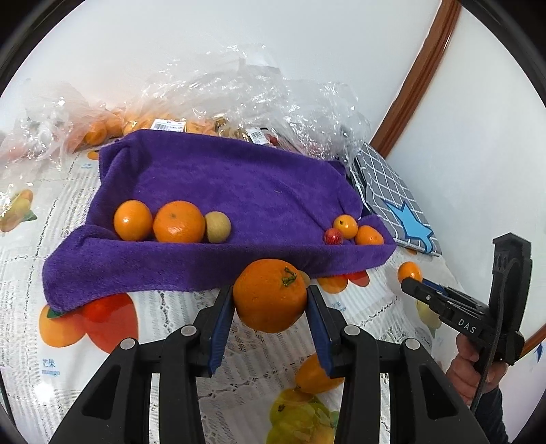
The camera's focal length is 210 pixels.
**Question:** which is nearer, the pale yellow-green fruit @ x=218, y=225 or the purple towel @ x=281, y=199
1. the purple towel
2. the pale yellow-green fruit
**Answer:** 2. the pale yellow-green fruit

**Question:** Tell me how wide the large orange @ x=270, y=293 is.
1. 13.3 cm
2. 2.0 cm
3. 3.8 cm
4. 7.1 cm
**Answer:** 3. 3.8 cm

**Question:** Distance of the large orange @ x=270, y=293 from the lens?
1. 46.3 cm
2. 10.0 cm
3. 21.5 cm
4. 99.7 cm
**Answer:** 2. 10.0 cm

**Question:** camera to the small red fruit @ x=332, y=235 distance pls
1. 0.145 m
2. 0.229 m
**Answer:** 2. 0.229 m

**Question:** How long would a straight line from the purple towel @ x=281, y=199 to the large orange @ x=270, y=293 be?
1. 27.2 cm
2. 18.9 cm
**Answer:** 2. 18.9 cm

